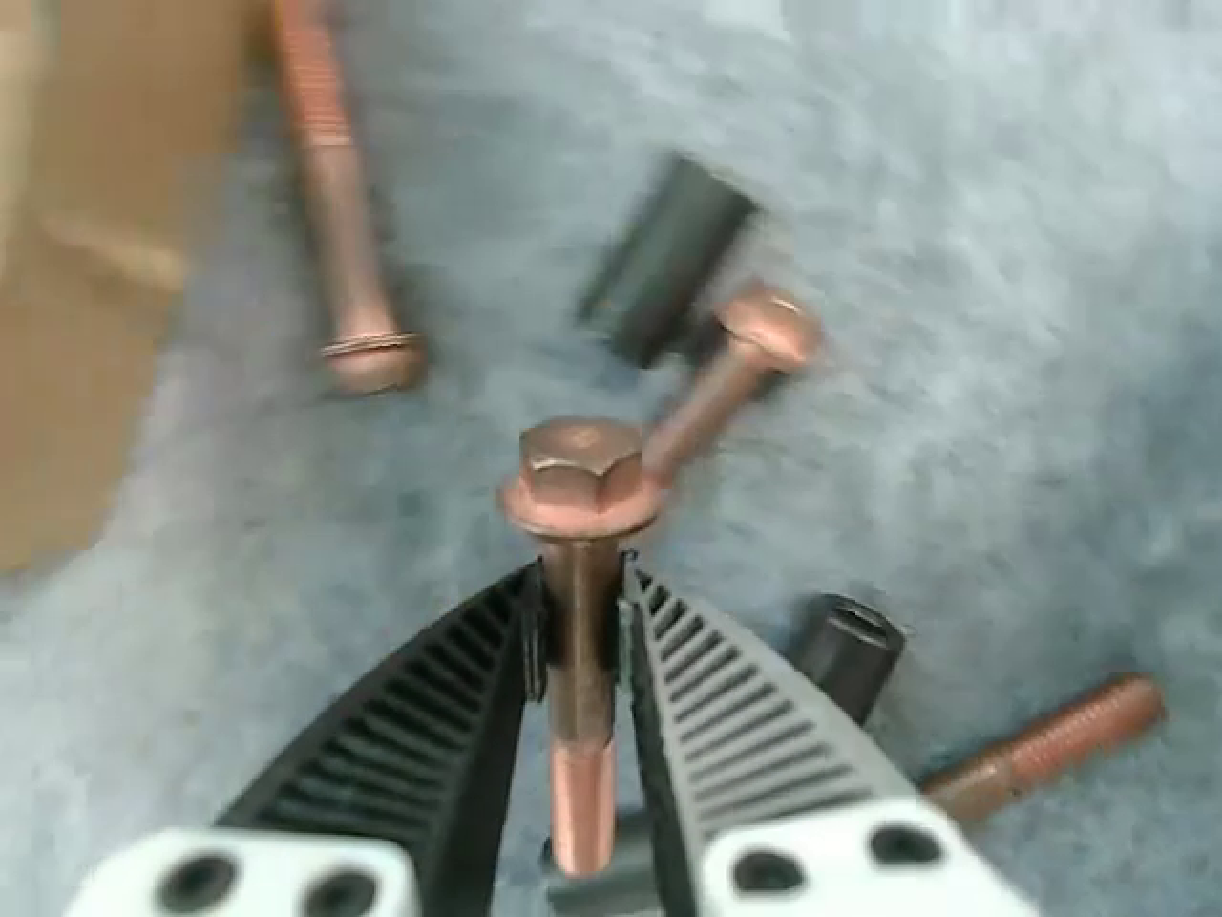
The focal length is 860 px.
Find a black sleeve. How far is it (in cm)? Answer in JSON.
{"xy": [669, 258], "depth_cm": 14.6}
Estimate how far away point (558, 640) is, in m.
0.120
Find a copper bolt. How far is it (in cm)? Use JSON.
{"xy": [579, 503], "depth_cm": 10.8}
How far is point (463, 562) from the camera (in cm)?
18.3
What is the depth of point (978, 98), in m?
0.151
